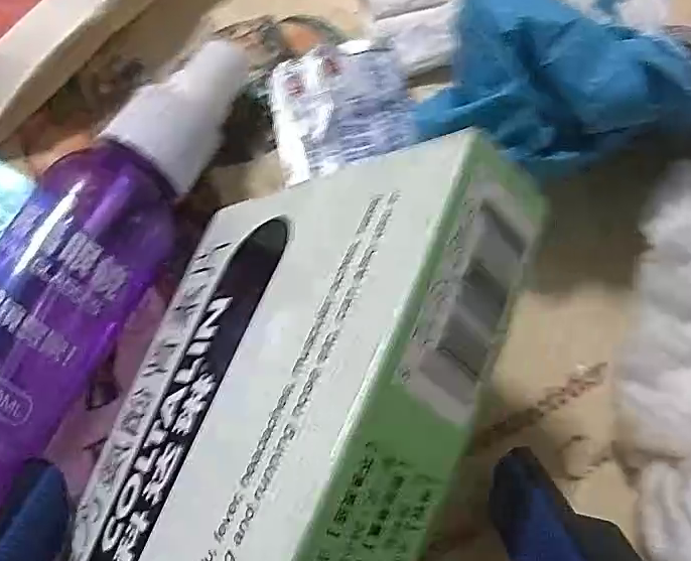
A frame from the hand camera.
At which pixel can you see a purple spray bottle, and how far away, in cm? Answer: (40, 320), 10.0 cm
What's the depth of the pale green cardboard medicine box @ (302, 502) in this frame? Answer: around 6.2 cm
